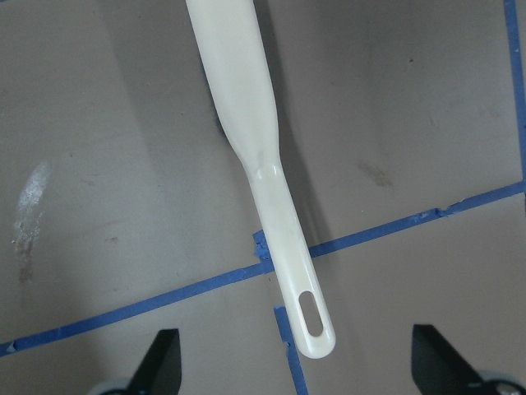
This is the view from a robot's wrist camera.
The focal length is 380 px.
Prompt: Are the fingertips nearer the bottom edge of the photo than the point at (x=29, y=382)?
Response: No.

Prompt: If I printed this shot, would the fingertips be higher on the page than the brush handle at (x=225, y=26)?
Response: No.

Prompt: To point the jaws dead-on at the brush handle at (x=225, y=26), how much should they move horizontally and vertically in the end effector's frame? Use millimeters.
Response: Move 35 mm to the left and 149 mm up.

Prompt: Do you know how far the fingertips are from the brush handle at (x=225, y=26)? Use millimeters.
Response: 173 mm in a straight line.

